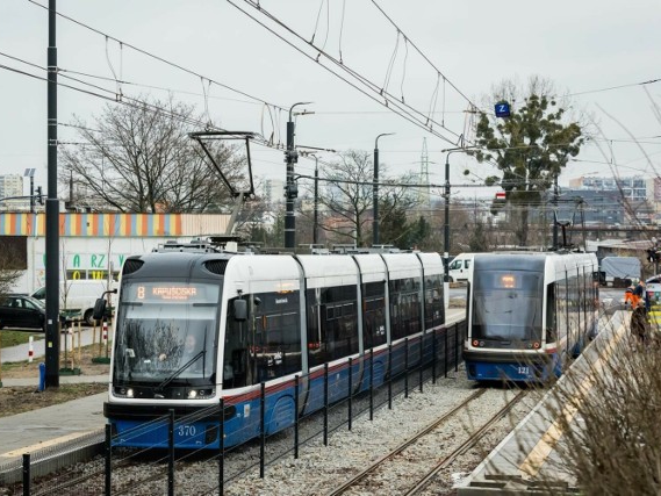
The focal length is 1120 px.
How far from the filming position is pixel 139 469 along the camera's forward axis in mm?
13899

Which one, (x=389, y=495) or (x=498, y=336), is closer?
(x=389, y=495)

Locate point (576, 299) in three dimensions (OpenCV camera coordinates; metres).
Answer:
(6.04, 1.25, 27.64)

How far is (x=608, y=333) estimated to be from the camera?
9610 mm

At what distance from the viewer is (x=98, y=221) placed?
4806cm

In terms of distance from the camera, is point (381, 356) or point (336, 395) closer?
point (336, 395)

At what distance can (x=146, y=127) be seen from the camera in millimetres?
51576

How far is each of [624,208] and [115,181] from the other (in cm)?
4677

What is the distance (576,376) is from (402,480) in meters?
7.04

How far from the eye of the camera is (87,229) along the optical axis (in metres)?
48.2

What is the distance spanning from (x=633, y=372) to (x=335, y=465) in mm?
8433

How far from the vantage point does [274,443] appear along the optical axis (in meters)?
17.2

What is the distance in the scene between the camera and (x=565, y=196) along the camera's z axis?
63.3 meters

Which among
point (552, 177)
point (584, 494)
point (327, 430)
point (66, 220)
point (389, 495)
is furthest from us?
point (552, 177)

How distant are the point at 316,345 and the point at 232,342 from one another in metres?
3.54

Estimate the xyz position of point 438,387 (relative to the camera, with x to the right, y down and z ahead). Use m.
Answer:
(2.41, 3.11, 25.07)

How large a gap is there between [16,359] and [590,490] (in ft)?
88.7

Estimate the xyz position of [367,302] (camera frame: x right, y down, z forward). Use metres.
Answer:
(0.73, 1.07, 21.99)

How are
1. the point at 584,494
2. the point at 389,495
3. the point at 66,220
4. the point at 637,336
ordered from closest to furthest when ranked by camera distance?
the point at 584,494, the point at 637,336, the point at 389,495, the point at 66,220

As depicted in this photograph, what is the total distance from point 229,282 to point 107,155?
3695 cm

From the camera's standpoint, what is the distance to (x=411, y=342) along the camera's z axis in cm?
2422

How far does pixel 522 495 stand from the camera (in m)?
5.83

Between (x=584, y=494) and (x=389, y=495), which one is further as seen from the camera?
(x=389, y=495)
